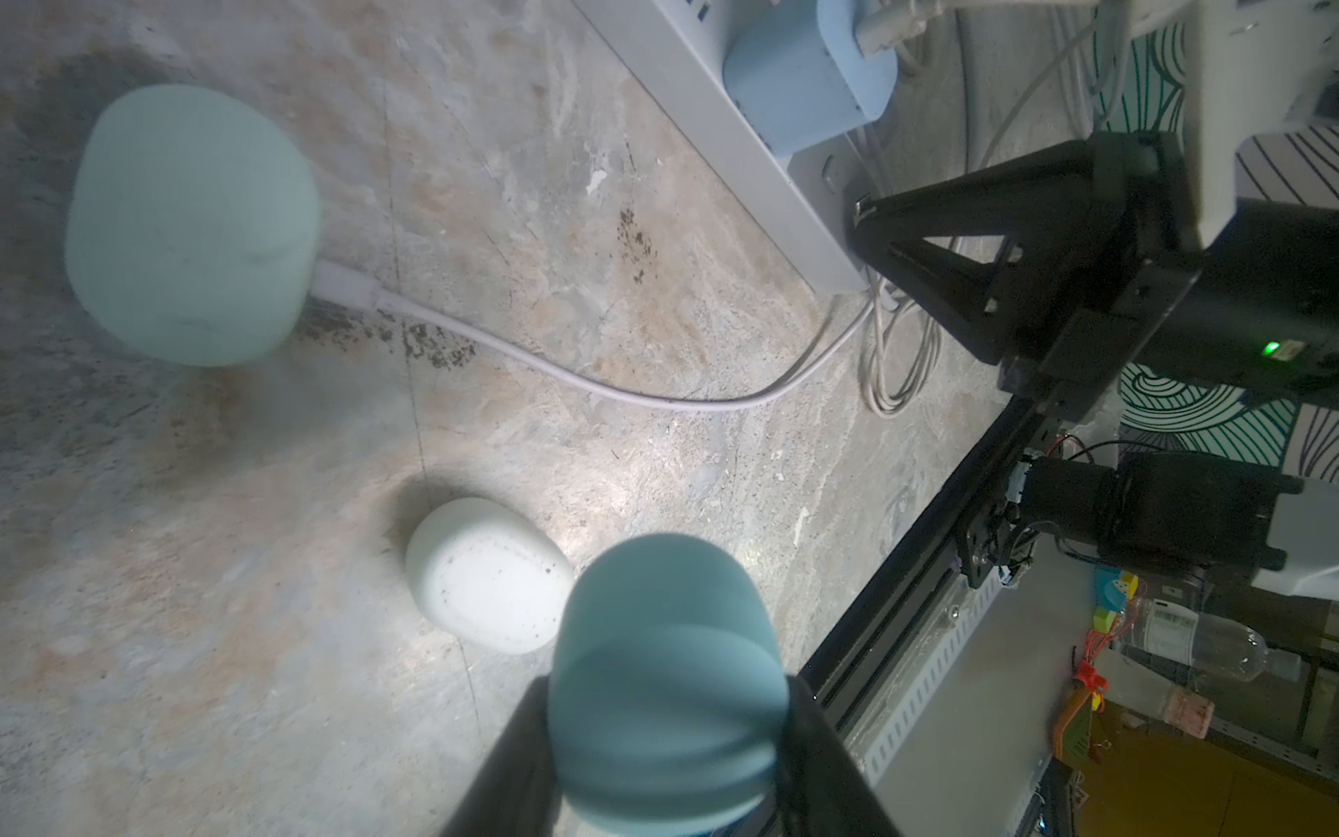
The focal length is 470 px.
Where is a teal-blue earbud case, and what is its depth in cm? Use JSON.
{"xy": [666, 652], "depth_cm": 7.3}
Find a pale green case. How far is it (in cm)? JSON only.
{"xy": [189, 224], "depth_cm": 11.0}
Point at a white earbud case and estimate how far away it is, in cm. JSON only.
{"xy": [489, 571], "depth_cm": 15.6}
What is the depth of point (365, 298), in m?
0.142
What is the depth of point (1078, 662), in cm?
62.9
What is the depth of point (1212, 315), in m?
0.155
